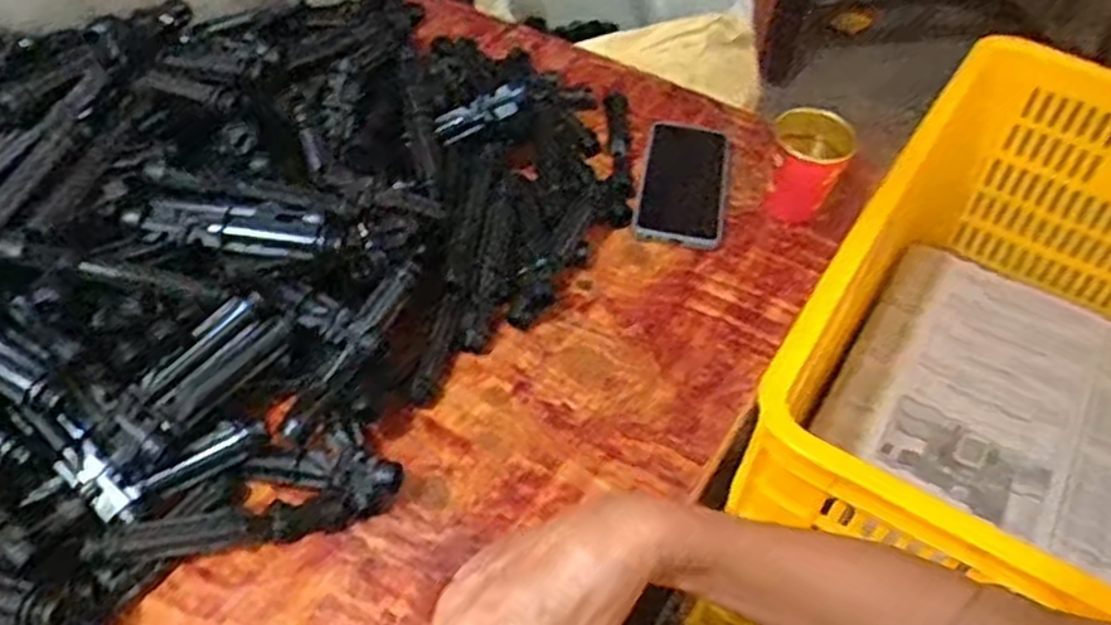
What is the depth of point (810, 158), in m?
0.75
